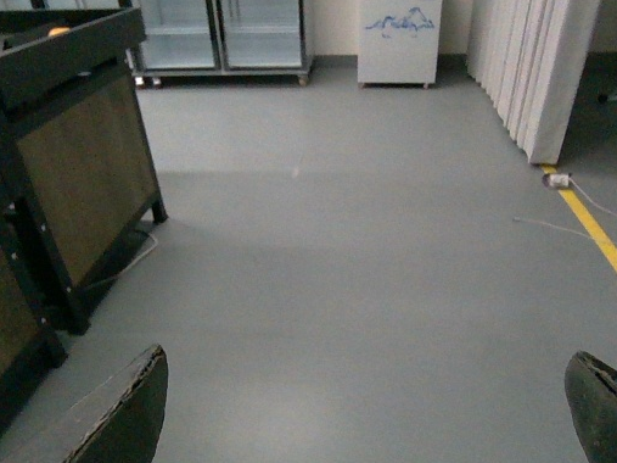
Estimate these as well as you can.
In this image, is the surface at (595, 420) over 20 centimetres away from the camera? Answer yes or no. No.
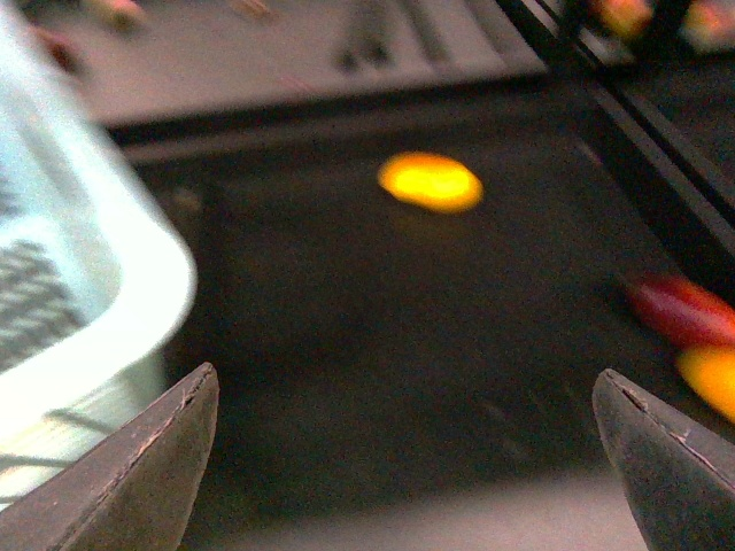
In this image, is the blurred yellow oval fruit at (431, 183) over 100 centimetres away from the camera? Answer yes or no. No.
